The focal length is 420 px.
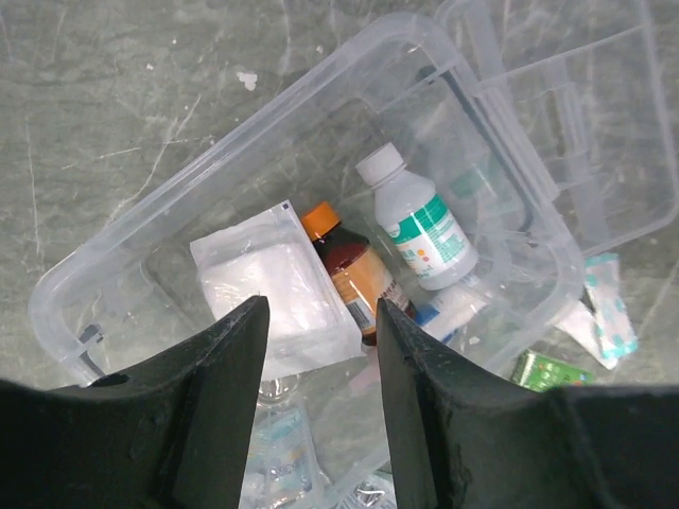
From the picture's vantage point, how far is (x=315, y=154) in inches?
11.57

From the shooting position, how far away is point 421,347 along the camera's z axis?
0.338ft

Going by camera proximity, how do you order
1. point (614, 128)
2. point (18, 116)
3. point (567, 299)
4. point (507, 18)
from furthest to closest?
point (614, 128) > point (507, 18) > point (18, 116) > point (567, 299)

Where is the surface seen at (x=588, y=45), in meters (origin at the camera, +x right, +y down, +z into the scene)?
(0.191, -0.162, 0.313)

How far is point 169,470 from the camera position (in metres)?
0.071

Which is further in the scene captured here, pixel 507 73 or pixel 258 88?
pixel 507 73

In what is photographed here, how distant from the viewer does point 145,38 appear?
10.48 inches

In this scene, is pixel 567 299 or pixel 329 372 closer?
pixel 567 299

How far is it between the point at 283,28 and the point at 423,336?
0.250m

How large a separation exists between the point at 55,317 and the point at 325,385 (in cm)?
19.9

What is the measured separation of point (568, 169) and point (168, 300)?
32.0cm

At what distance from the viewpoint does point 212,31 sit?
0.272 meters

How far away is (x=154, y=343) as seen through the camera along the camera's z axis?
296mm

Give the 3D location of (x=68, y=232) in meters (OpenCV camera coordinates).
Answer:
(-0.181, -0.017, 0.276)

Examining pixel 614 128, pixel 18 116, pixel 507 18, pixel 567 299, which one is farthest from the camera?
pixel 614 128

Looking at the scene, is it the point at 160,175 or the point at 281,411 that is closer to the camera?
the point at 160,175

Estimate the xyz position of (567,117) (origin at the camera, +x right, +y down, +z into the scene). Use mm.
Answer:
(177, -109, 319)

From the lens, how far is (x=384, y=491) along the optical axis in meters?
0.343

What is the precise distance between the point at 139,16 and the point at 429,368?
0.290 m

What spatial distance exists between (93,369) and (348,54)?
0.571 ft

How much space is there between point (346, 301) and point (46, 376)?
21.8cm

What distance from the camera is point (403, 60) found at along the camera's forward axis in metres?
0.205

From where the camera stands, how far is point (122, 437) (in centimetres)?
5.5
